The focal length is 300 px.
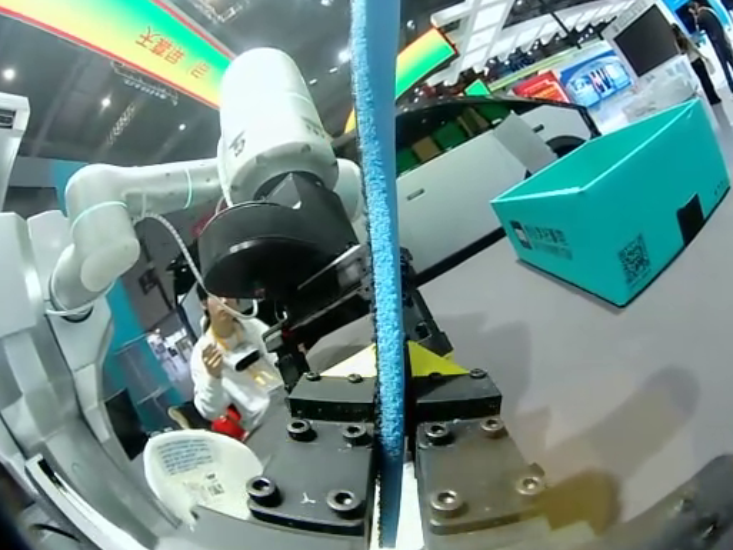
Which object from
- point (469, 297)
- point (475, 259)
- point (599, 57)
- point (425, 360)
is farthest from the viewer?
point (599, 57)

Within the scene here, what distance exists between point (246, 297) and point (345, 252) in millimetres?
71

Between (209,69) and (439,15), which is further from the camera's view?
(439,15)

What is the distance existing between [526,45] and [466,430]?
8391mm

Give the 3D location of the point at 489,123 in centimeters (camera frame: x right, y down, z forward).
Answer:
(107.4, -132.0, 226.7)

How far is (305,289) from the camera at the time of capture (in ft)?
0.657

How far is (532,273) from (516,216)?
11.4 centimetres

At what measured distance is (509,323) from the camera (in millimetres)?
389

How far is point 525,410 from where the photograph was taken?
226 millimetres

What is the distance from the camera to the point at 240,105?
0.225m

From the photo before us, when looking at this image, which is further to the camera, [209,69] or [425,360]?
[209,69]

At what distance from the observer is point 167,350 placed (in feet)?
14.911

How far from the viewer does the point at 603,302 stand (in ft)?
0.887

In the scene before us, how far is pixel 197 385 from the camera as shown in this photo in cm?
112.6

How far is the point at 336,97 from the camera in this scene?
231.74 inches

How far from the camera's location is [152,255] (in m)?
4.478

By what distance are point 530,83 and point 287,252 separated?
287.04 inches

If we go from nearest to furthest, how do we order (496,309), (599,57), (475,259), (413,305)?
(413,305) < (496,309) < (475,259) < (599,57)

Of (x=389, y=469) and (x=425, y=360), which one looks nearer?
(x=389, y=469)

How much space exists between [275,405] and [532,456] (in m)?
0.560

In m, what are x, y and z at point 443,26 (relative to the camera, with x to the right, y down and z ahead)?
(1.645, -5.597, 4.996)

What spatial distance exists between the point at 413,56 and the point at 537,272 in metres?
6.813

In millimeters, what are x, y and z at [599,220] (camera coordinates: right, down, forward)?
(223, -45, 225)
